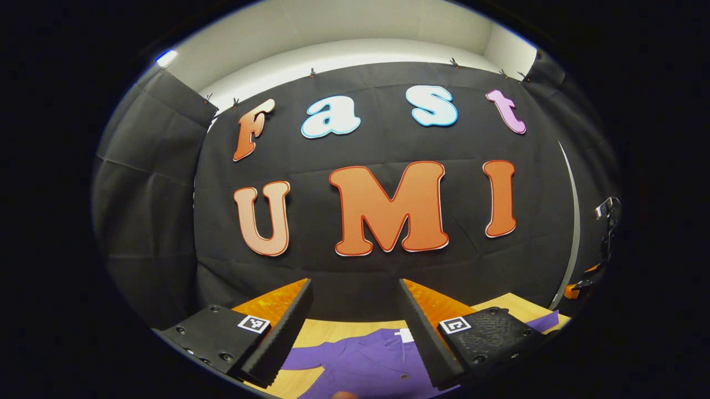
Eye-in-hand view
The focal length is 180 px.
Query: does the surface at 349,327 sit closer to the lens than the surface at 498,205 does
Format: JSON
Result: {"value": false}
Query: What distance is there between the surface at 349,327 and the surface at 498,205? Report lengths in inches. Format: JSON
Result: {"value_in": 33.4}
Query: Am I right that the surface at 267,133 is closer to the camera than the surface at 407,97, or not? Format: JSON
Result: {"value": false}
Query: Camera distance of the surface at 307,246? Report lengths in inches. Format: JSON
Result: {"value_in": 25.4}
